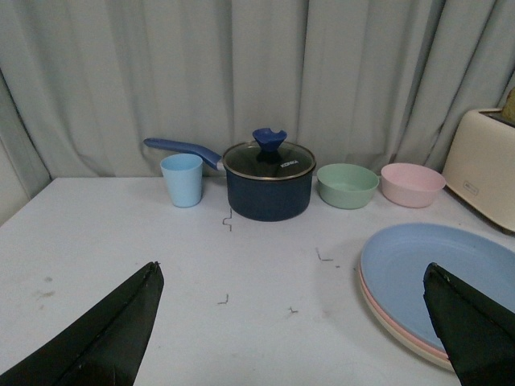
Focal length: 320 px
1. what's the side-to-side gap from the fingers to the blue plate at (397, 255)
right by 8 inches
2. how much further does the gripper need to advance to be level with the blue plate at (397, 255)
12 inches
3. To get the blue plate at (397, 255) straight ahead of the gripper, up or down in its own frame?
down
